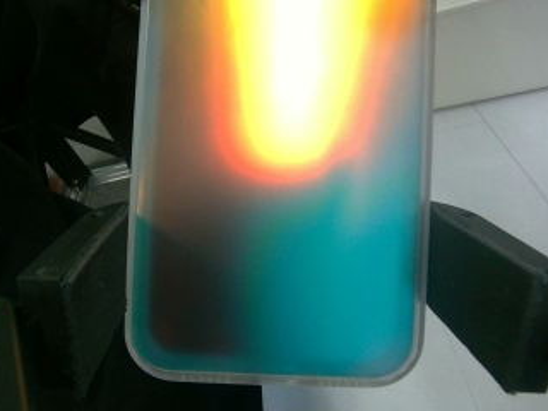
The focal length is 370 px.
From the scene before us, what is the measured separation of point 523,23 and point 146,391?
1.187 feet

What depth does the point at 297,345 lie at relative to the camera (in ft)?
0.271

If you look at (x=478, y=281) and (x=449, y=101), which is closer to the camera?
(x=478, y=281)

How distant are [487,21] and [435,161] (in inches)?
4.07

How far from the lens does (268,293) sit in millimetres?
82

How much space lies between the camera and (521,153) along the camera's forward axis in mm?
294

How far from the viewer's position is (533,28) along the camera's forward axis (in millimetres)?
283

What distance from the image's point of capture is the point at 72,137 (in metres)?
1.811

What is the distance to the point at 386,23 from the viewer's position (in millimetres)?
82

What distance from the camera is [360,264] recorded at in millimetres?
83

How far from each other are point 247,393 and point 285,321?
0.167 metres

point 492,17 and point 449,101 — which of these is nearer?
point 492,17

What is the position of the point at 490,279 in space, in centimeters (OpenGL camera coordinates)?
(4.1, -1.4, -7.5)

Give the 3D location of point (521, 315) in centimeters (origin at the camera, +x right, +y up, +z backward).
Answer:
(4.3, -1.9, -6.9)

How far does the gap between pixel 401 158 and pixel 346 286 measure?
3.0 cm

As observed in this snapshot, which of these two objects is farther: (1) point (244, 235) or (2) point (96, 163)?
(2) point (96, 163)

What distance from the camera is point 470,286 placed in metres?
0.079
